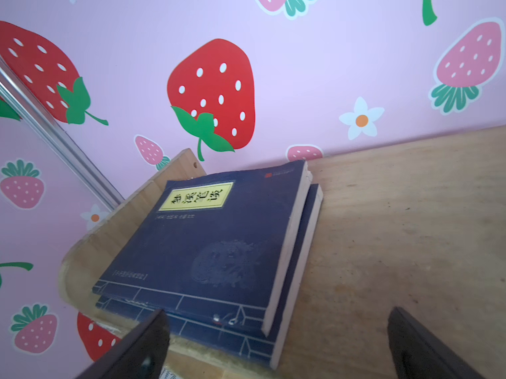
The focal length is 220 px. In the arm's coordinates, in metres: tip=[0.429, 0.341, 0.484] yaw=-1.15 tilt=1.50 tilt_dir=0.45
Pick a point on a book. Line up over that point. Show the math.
Book: at (201, 264)
Going straight down, the gripper lands at: (304, 365)
Error right in the image ≈ -0.065 m
Error up in the image ≈ 0.064 m
Image right, in the arm's axes = (cos(yaw), sin(yaw)) = (cos(-1.15), sin(-1.15)) = (0.408, -0.913)
Image up, in the arm's axes = (-sin(yaw), cos(yaw)) = (0.913, 0.408)
Move = error right × image right + error up × image up = -0.065 × (0.408, -0.913) + 0.064 × (0.913, 0.408) = (0.032, 0.085) m
Goal = tip + move = (0.429, 0.341) + (0.032, 0.085) = (0.461, 0.426) m
Distance to move = √(0.032² + 0.085²) = 0.091 m
Lined up already (within 0.02 m)? 0.091 ≥ 0.02, so no
